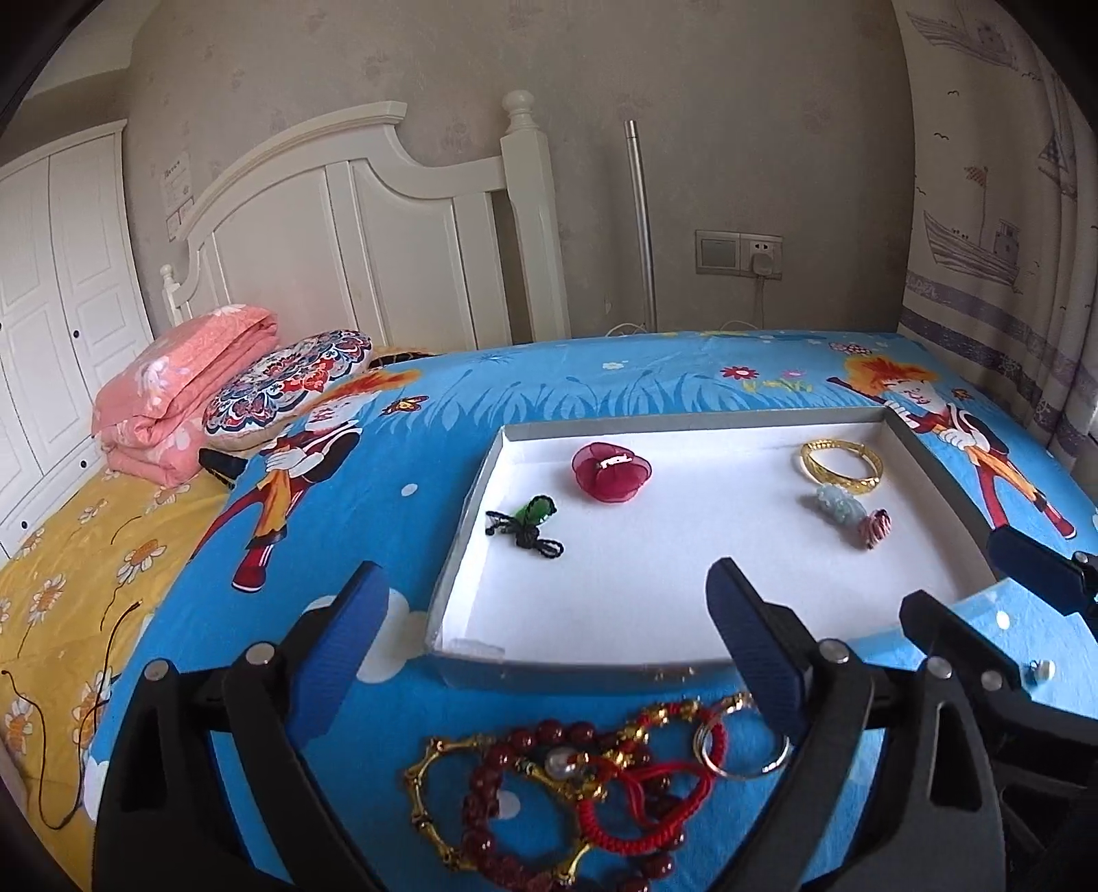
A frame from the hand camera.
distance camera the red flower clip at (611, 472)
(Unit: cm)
Approx. 24.4 cm
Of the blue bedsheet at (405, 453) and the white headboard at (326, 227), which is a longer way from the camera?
The white headboard
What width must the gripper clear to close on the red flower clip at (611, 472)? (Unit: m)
Approx. 0.043 m
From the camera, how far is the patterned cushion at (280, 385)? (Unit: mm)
Approx. 597 mm
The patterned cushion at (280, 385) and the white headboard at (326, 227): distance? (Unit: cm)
Approx. 49.2 cm
